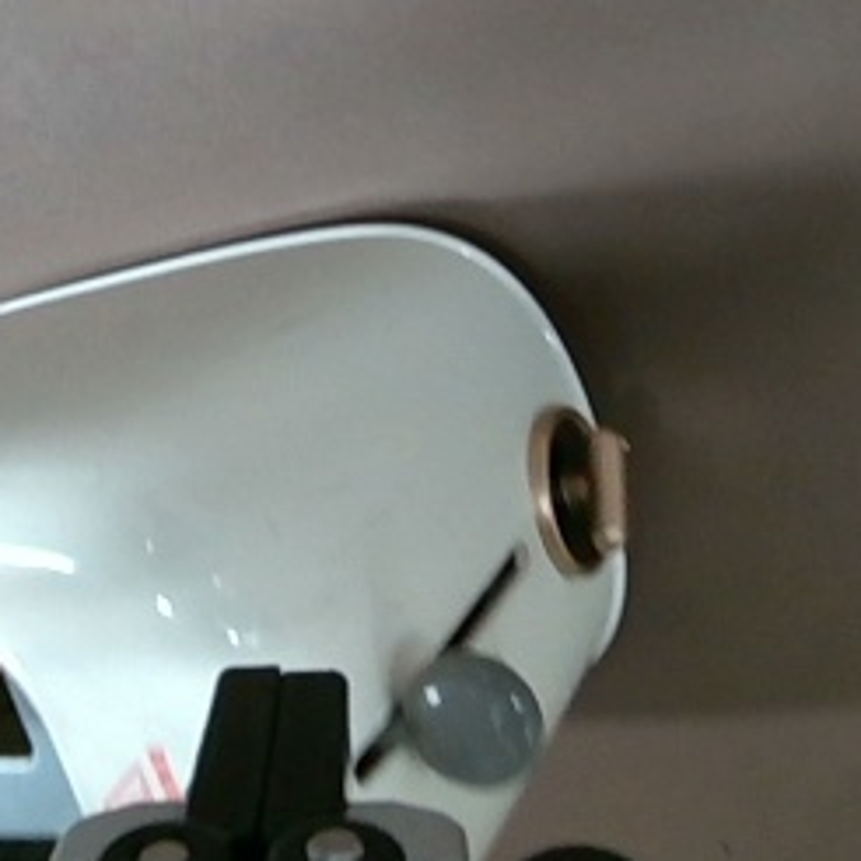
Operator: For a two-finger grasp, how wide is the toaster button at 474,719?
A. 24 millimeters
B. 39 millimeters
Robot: A.
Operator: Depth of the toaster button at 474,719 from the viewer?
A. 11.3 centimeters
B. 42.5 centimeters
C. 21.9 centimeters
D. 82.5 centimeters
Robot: C.
